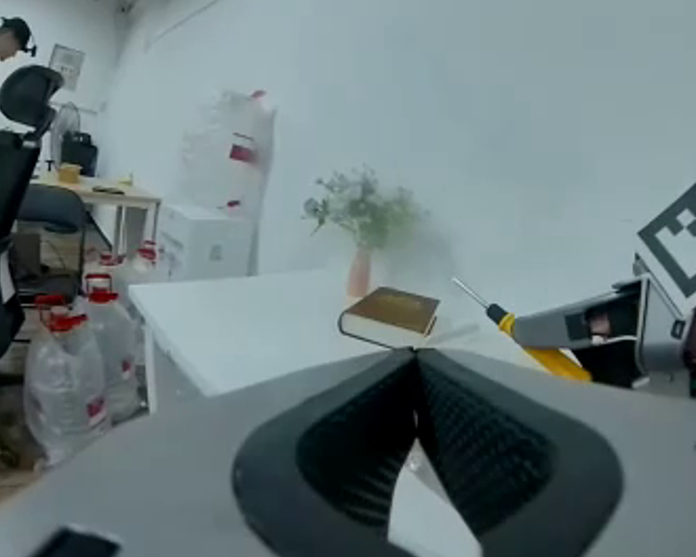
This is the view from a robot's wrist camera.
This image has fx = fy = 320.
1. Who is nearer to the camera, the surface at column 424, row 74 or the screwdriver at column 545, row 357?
screwdriver at column 545, row 357
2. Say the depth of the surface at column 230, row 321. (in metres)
0.611
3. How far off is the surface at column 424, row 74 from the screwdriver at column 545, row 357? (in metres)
0.852
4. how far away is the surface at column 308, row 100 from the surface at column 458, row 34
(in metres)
0.612
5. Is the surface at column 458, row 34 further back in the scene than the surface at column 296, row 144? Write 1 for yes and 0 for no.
0
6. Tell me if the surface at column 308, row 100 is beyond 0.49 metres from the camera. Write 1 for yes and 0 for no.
1
